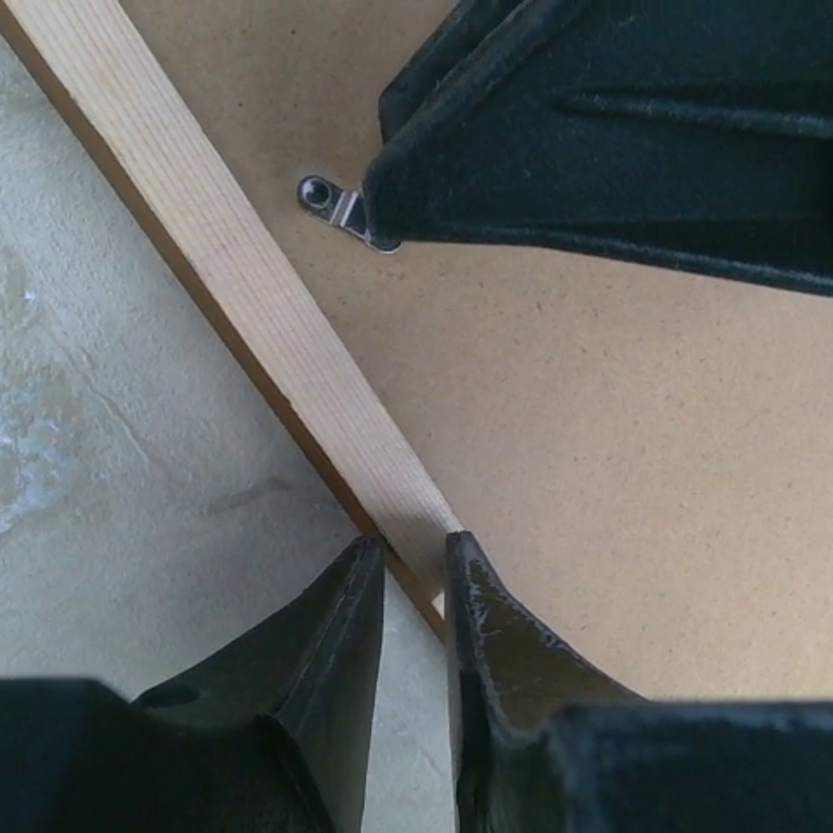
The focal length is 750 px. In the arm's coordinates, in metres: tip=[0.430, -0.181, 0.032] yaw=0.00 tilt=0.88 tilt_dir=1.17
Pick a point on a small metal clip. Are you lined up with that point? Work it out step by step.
Small metal clip: at (337, 203)
Going straight down, the gripper lands at: (401, 542)
Gap right in the picture ≈ -0.014 m
Gap up in the picture ≈ 0.067 m
Picture right, in the arm's axes = (cos(yaw), sin(yaw)) = (cos(0.00), sin(0.00)) = (1.000, 0.000)
Picture up, in the arm's axes = (-sin(yaw), cos(yaw)) = (0.000, 1.000)
Move = gap right × picture right + gap up × picture up = -0.014 × (1.000, 0.000) + 0.067 × (0.000, 1.000) = (-0.014, 0.067) m
Target = tip + move = (0.430, -0.181) + (-0.014, 0.067) = (0.416, -0.114) m
Length of the move = √((-0.014)² + 0.067²) = 0.068 m
Lined up (within 0.02 m)? 0.068 ≥ 0.02, so no
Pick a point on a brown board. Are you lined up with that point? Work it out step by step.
Brown board: at (807, 495)
Going straight down, the gripper lands at: (401, 542)
Gap right in the picture ≈ 0.132 m
Gap up in the picture ≈ 0.001 m
Picture right, in the arm's axes = (cos(yaw), sin(yaw)) = (cos(0.00), sin(0.00)) = (1.000, 0.000)
Picture up, in the arm's axes = (-sin(yaw), cos(yaw)) = (0.000, 1.000)
Move = gap right × picture right + gap up × picture up = 0.132 × (1.000, 0.000) + 0.001 × (0.000, 1.000) = (0.132, 0.001) m
Target = tip + move = (0.430, -0.181) + (0.132, 0.001) = (0.562, -0.180) m
Length of the move = √(0.132² + 0.001²) = 0.132 m
Lined up (within 0.02 m)? 0.132 ≥ 0.02, so no
